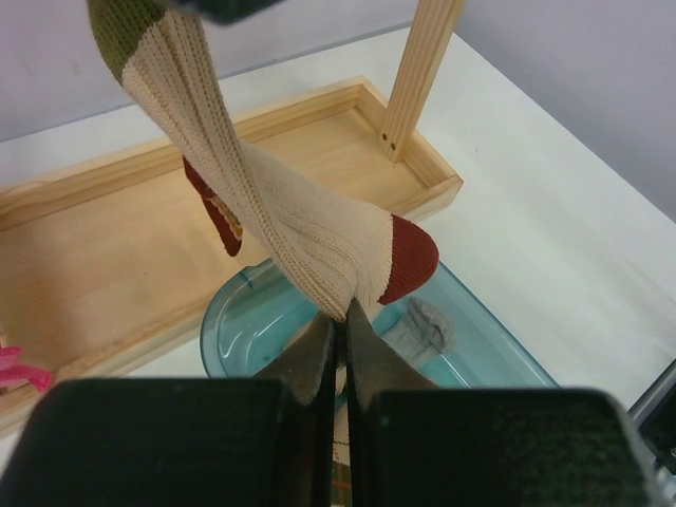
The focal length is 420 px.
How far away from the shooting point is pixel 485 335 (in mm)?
412

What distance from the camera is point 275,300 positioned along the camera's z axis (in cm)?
46.9

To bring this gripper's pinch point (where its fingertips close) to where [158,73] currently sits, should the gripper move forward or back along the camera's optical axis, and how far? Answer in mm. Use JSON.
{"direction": "back", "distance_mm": 49}

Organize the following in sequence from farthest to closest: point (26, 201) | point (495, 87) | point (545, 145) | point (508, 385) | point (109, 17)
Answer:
point (495, 87) → point (545, 145) → point (26, 201) → point (508, 385) → point (109, 17)

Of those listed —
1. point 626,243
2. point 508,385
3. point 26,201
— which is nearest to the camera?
point 508,385

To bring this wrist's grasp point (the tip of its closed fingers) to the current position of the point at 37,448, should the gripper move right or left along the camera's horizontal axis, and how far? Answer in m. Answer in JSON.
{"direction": "left", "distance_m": 0.022}

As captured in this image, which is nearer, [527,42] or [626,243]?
[626,243]

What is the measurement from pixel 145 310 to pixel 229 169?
39.0 centimetres

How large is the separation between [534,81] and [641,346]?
520 mm

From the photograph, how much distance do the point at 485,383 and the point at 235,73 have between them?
0.596 metres

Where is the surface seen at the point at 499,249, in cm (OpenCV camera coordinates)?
(21.2, -0.7, 56.4)

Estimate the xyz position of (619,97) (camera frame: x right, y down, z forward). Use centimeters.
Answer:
(46.0, -26.3, 68.3)

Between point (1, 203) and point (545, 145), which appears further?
point (545, 145)

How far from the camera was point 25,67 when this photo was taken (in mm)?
502

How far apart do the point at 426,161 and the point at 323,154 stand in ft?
0.475

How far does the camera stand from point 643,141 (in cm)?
68.4

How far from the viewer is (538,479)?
3.0 cm

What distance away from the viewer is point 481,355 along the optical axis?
43.3cm

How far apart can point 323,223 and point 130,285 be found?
1.265 ft

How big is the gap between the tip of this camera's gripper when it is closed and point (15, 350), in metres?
0.274

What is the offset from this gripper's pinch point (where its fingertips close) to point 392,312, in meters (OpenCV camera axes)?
(0.058, 0.049, 0.338)

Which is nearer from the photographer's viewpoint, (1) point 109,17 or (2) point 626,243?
(1) point 109,17

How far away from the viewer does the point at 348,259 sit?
0.145 meters

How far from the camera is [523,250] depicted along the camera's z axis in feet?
1.868

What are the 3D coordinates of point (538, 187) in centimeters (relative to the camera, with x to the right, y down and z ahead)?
(30.0, -10.4, 63.6)

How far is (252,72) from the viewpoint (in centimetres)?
67.2

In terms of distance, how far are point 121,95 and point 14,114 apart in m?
0.133
